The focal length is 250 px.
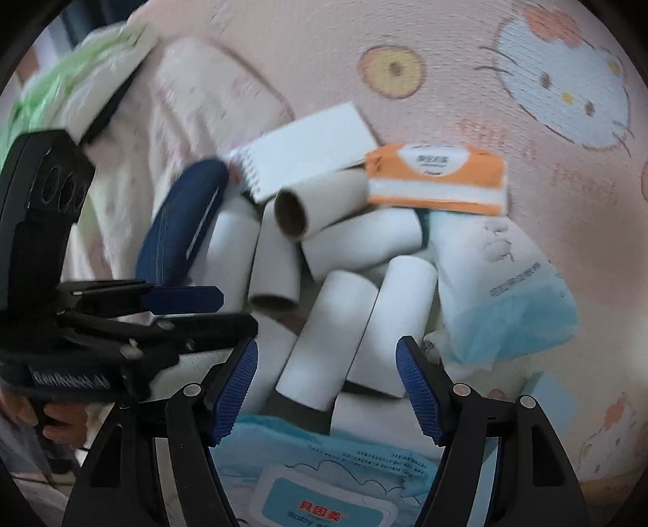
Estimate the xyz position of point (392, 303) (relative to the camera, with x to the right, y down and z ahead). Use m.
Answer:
(0.050, 0.023, 0.175)

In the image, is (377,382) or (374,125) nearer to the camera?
(377,382)

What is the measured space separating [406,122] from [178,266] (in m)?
0.259

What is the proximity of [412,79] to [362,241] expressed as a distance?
0.569ft

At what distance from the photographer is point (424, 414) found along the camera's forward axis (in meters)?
0.071

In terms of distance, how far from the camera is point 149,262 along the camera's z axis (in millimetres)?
188

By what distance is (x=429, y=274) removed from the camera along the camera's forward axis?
0.179m

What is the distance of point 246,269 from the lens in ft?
0.683

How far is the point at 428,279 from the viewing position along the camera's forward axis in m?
0.178

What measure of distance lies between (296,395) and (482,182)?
0.670 feet

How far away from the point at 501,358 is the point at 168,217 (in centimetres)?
29.6

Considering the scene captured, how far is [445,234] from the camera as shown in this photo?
0.175 metres

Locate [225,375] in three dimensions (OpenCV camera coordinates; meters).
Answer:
(-0.035, 0.037, 0.079)

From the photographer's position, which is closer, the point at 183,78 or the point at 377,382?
the point at 377,382

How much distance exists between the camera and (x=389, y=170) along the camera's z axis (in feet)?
0.587

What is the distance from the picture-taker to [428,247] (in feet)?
0.661

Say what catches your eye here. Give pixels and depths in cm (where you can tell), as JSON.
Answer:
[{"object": "crumpled wrapper", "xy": [506, 292]}, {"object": "notepad", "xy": [312, 150], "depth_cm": 22.9}, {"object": "cloth", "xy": [466, 61]}, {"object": "tissue pack", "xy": [438, 178]}, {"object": "glasses case", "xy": [178, 227]}, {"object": "wipes pack", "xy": [324, 487]}]
